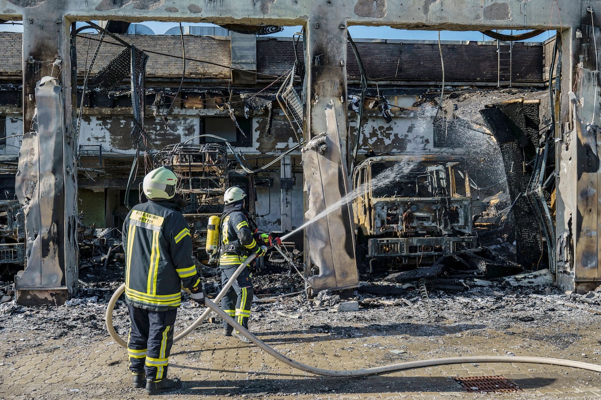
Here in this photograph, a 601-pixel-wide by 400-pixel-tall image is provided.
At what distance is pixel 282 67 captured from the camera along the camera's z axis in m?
20.6

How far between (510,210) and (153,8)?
292 inches

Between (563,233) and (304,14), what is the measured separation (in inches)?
213

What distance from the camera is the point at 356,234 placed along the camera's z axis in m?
10.3

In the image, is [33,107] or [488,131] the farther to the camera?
[488,131]

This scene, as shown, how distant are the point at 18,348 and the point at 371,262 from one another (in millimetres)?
5793

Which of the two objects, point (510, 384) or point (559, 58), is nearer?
point (510, 384)

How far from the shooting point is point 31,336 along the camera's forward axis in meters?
6.03

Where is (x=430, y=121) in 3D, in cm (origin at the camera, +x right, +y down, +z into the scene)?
(476, -285, 1879)

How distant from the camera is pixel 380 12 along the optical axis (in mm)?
8092

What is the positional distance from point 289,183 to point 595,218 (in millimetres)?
13125

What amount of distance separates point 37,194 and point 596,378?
725cm

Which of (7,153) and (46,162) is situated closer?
(46,162)

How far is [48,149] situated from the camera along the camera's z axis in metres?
7.62

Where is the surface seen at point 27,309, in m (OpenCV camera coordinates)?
(-3.87, 1.55, 7.37)

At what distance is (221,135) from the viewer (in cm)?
2038

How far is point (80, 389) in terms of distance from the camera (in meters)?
4.09

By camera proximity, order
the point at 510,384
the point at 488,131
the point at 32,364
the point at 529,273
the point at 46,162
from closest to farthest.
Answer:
the point at 510,384, the point at 32,364, the point at 46,162, the point at 529,273, the point at 488,131

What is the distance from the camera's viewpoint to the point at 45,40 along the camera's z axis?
7726 millimetres

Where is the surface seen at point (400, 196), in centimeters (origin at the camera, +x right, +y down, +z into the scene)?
(183, -6, 939)

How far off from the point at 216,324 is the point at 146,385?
8.26 ft

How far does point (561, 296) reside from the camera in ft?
26.0

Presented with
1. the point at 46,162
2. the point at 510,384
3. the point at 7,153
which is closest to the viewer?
the point at 510,384
